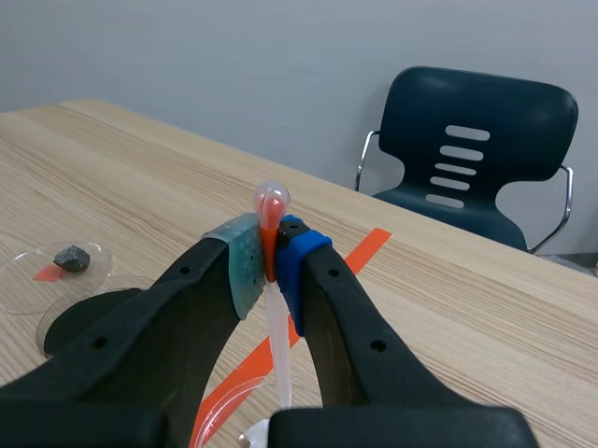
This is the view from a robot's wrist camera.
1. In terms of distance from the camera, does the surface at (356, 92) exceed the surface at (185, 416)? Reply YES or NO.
YES.
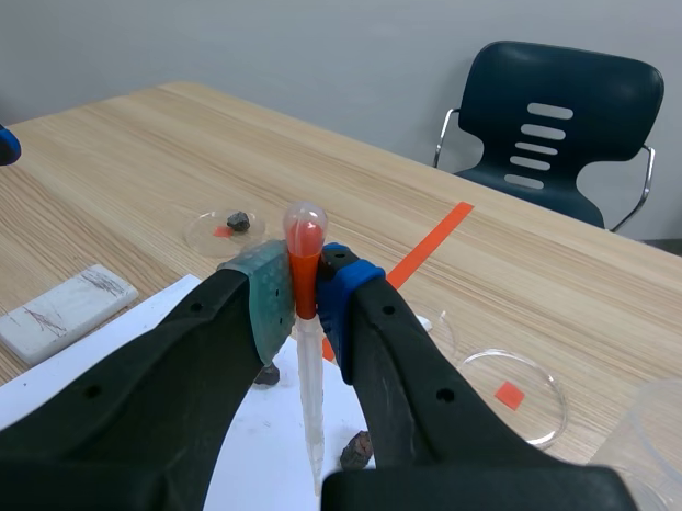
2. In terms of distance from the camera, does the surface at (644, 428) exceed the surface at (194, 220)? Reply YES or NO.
NO.
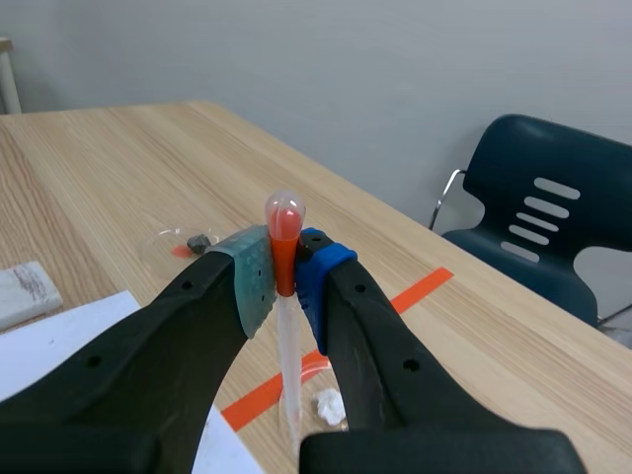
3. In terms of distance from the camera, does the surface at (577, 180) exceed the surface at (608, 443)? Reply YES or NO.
YES.
